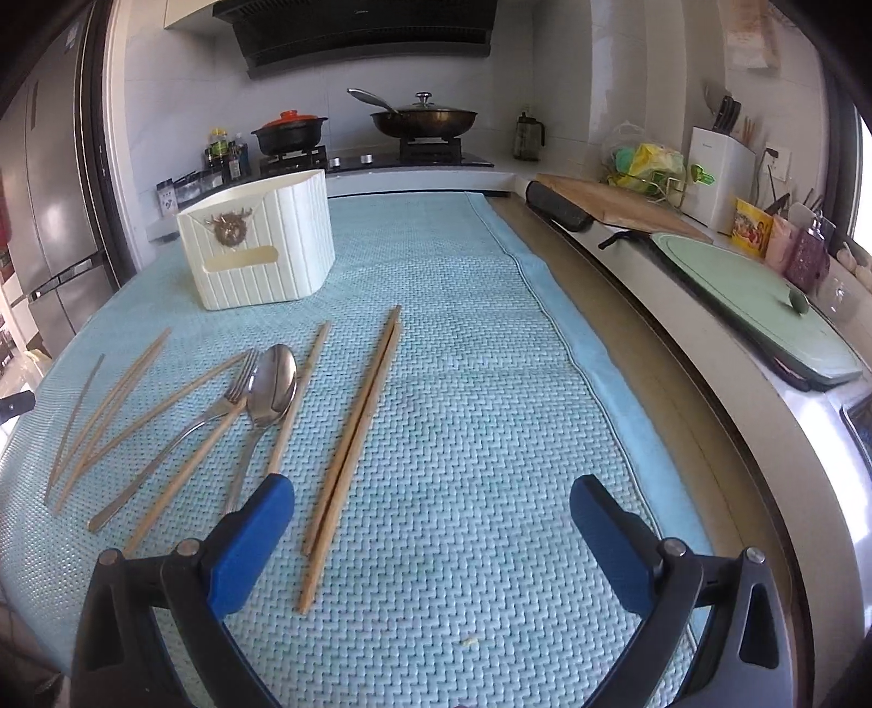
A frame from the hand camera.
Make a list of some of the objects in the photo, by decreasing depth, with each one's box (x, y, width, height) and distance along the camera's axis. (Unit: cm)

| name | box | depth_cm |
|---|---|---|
| glass kettle | [513, 112, 32, 50] | 94.2 |
| black pot | [252, 112, 76, 44] | 75.6 |
| frying pan | [347, 88, 130, 52] | 73.0 |
| wooden cutting board | [536, 174, 176, 69] | 34.5 |
| white knife holder | [178, 170, 157, 140] | 30.6 |
| silver spoon | [223, 344, 74, 170] | 21.1 |
| silver fork | [88, 349, 171, 183] | 21.1 |
| wooden chopstick | [264, 322, 68, 155] | 18.5 |
| wooden chopstick | [302, 306, 99, 250] | 16.7 |

